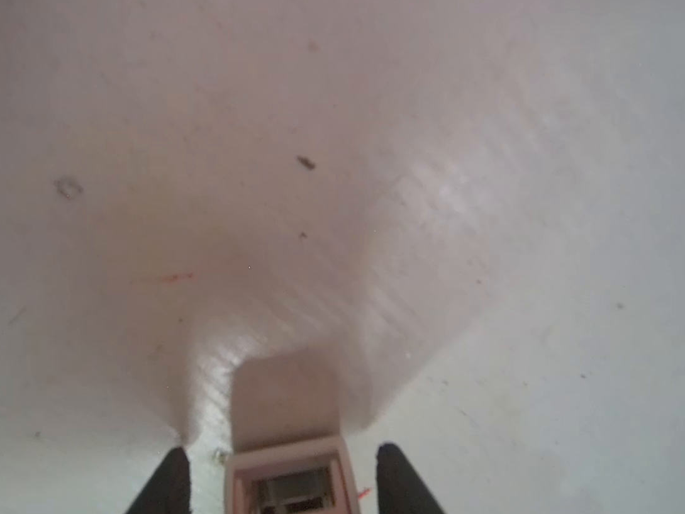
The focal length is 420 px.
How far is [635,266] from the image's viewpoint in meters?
0.106

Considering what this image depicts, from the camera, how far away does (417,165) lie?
8.6 centimetres

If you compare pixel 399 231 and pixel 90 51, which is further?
pixel 399 231

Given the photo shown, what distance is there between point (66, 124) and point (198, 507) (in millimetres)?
95

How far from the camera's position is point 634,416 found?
0.418ft

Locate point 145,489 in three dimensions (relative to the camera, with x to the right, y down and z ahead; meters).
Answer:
(-0.038, 0.041, 0.078)

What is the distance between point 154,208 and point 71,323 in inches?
1.23

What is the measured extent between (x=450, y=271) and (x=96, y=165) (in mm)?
76

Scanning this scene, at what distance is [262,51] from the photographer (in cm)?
7.2

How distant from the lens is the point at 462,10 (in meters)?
0.076

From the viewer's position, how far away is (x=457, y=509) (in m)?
0.131

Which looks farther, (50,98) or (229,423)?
(229,423)

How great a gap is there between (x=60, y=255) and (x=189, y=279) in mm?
26

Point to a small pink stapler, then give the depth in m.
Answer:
(292, 507), 0.093 m

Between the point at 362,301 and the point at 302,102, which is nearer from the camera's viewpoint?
the point at 302,102

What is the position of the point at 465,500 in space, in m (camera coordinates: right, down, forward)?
(0.034, 0.064, 0.130)

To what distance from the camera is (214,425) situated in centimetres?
10.3

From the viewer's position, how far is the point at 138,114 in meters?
0.072
